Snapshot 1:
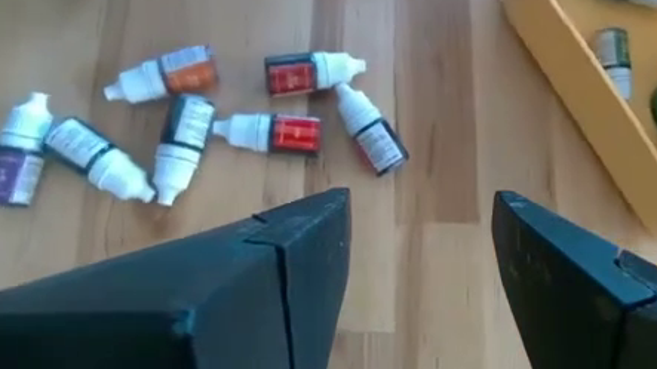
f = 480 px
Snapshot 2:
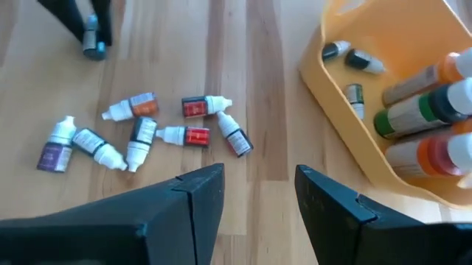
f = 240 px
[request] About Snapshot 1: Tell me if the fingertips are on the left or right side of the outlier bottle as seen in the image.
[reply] Right
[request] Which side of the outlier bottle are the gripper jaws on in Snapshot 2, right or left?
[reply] Right
